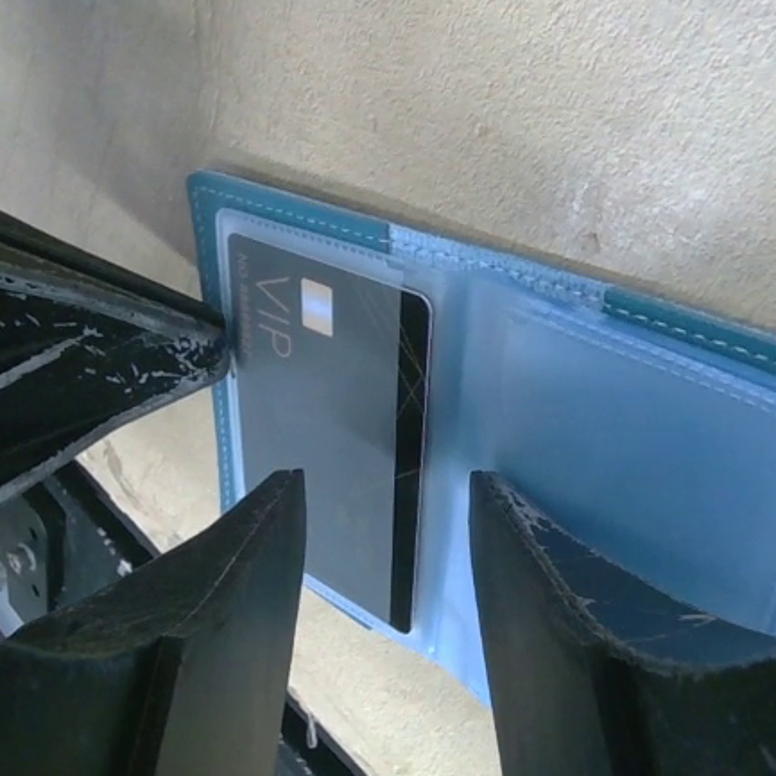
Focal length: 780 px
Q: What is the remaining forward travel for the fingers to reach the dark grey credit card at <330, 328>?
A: Roughly 31 mm.
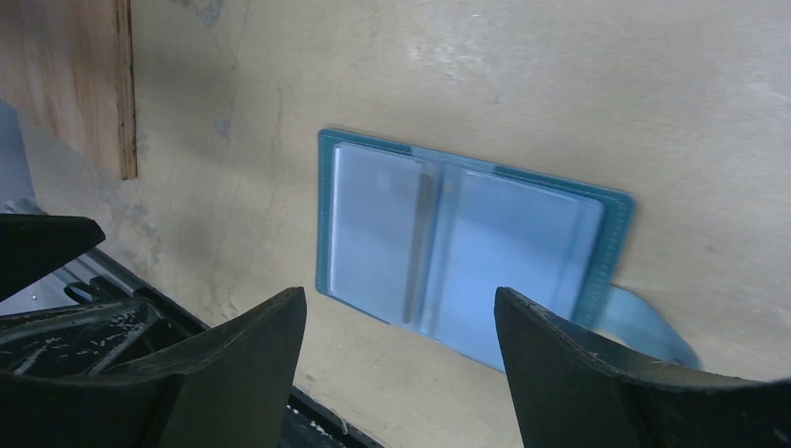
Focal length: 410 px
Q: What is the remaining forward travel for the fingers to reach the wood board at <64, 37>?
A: Roughly 248 mm.
